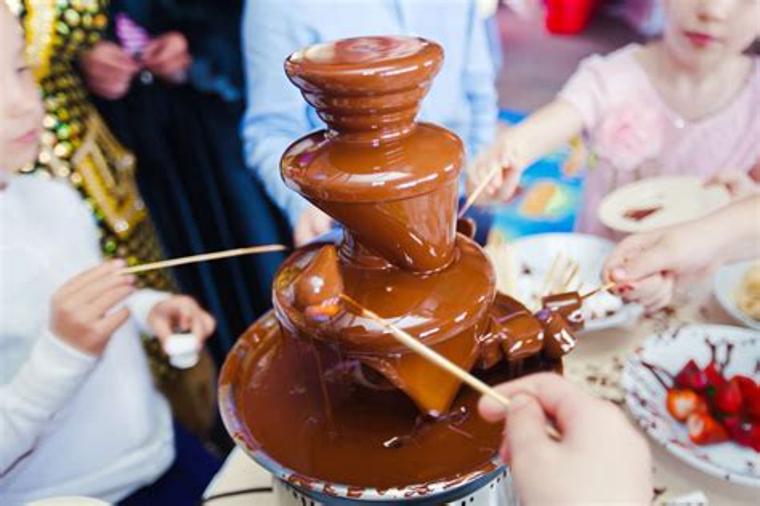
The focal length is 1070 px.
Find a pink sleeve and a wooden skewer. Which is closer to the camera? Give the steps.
Pink sleeve: pixel (587, 90), depth ≈ 153.7 cm
Wooden skewer: pixel (440, 361), depth ≈ 82.9 cm
Comparison: 82.9 < 153.7
Closer: wooden skewer
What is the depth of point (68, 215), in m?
1.28
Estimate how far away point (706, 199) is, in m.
1.31
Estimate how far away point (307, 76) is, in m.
0.82
